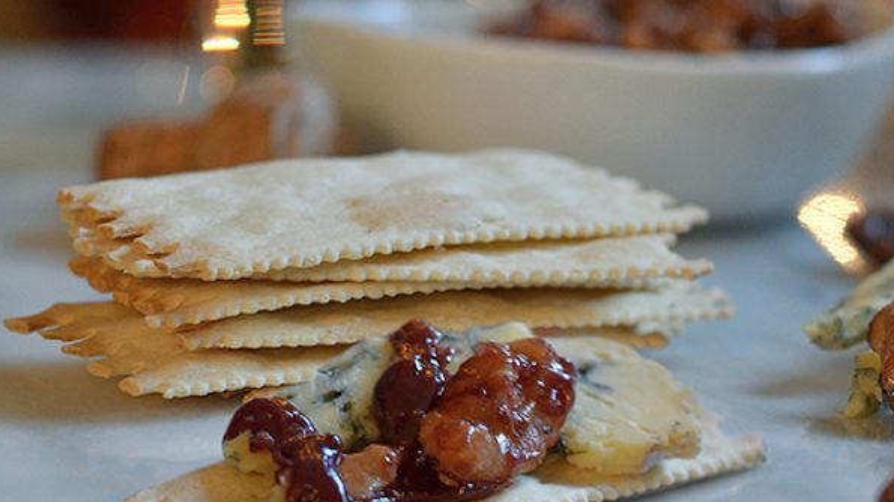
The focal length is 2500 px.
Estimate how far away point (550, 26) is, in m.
0.449
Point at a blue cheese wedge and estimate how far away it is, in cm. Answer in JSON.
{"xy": [591, 432], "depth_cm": 30.8}
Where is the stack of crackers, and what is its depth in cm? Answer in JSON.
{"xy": [361, 265], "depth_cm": 33.3}
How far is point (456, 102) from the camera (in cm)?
44.0
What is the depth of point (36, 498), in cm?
29.9
